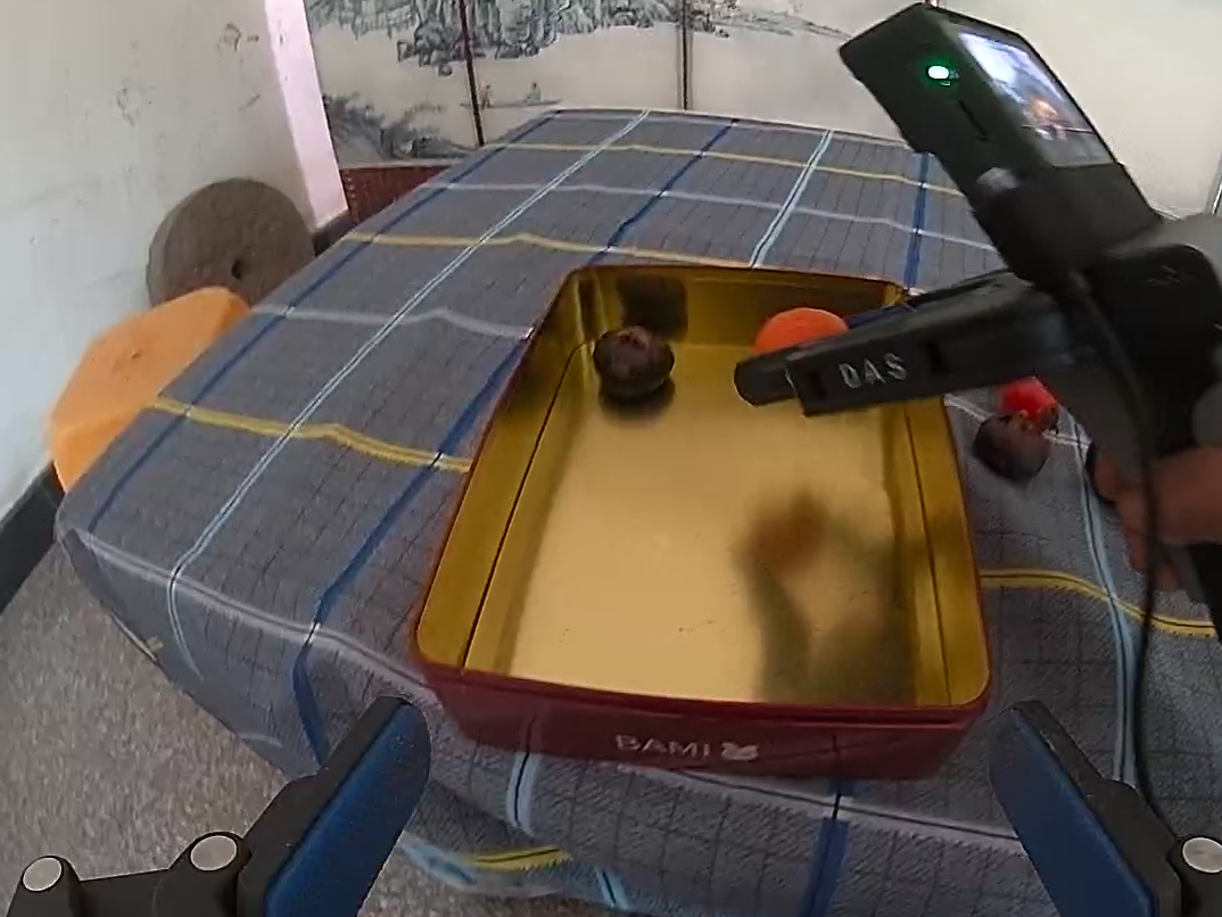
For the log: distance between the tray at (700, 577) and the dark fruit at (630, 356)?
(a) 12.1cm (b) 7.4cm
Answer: a
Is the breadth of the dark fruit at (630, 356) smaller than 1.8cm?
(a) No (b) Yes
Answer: a
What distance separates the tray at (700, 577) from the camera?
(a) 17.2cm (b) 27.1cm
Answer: b
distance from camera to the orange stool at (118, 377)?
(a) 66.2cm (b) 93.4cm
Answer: a
